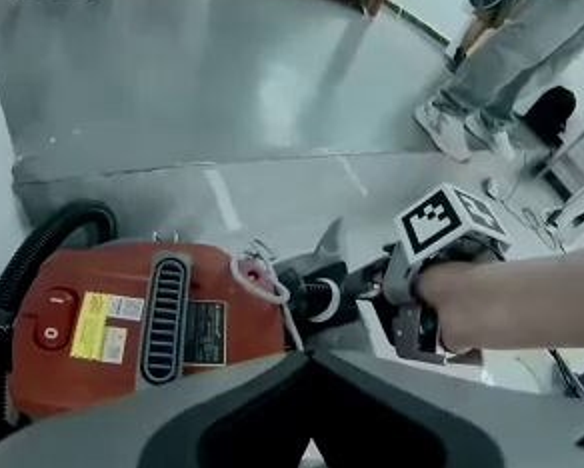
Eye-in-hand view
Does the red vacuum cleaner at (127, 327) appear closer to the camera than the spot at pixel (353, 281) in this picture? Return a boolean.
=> true
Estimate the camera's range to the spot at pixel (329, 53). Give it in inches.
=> Maybe 47 in.
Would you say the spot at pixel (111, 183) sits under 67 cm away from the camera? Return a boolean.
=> true
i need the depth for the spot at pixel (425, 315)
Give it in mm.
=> The spot at pixel (425, 315) sits about 266 mm away.
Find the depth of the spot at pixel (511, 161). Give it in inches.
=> 49 in from the camera.
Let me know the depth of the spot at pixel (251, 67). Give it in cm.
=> Close to 87 cm.
